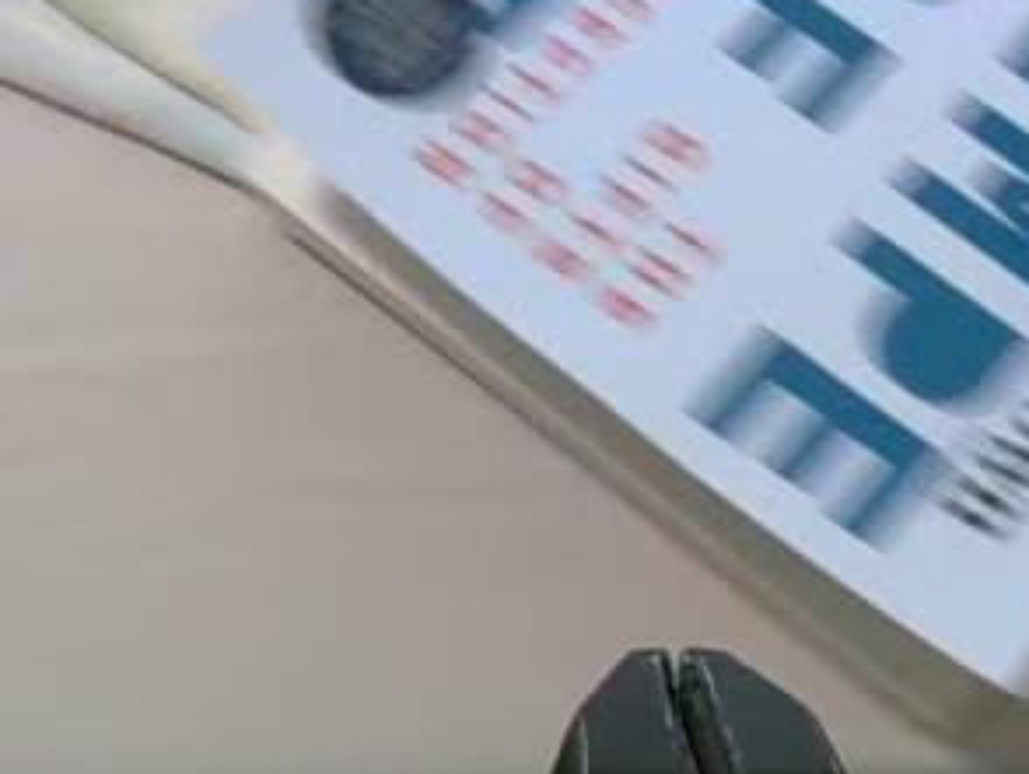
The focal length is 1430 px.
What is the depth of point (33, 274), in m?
0.376
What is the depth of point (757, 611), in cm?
34.6
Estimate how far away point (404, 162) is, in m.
0.316
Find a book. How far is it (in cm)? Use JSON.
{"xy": [757, 166], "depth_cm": 31.6}
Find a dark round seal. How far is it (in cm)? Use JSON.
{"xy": [400, 19], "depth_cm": 32.8}
